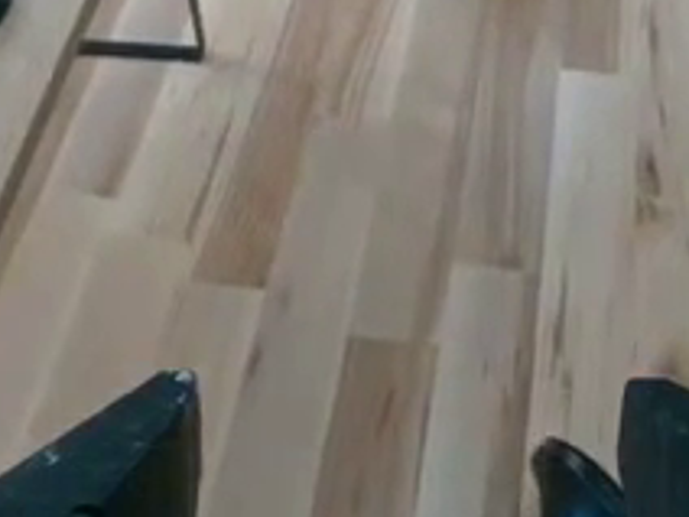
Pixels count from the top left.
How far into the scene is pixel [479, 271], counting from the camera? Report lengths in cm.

About 52.7 centimeters.

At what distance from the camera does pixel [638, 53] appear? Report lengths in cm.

About 61.5 centimeters.

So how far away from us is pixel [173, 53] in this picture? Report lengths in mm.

About 632 millimeters.

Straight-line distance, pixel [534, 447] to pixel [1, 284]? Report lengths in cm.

About 27.7 centimeters.

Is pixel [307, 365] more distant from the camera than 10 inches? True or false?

True.

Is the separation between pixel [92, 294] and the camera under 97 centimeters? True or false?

True.

